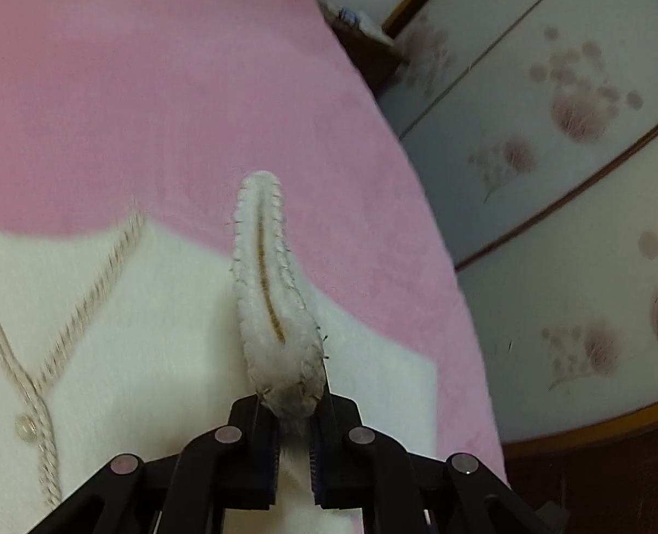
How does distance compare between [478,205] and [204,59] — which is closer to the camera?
[204,59]

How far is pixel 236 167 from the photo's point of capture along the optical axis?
37.2cm

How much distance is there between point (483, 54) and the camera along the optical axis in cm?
110.2

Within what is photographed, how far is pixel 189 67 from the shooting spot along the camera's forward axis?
42.8 cm

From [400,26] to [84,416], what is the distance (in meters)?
2.07

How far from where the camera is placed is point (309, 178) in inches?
16.95

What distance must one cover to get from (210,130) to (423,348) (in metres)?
0.38

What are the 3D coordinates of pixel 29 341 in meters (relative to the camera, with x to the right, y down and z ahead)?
(-0.220, 0.053, 0.168)

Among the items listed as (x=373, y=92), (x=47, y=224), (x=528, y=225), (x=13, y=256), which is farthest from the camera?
(x=373, y=92)

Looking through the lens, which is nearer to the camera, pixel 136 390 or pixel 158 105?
pixel 136 390

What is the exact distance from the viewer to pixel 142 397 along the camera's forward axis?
0.20m

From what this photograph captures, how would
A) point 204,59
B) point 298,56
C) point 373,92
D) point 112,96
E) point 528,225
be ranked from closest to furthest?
point 112,96 < point 204,59 < point 298,56 < point 528,225 < point 373,92

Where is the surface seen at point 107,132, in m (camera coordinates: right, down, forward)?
(-0.245, -0.159, 0.297)

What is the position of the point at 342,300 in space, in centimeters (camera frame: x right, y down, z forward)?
(1.5, 3.6, 35.8)

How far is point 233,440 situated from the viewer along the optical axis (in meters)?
0.07

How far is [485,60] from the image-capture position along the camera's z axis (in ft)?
3.60

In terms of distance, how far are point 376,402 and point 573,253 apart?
37.56 inches

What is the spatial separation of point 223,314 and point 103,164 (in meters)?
0.21

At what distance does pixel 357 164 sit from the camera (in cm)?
51.3

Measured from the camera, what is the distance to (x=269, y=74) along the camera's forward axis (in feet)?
1.73

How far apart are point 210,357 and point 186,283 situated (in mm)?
66

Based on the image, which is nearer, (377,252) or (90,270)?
(90,270)

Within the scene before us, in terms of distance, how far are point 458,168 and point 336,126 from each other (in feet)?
2.91
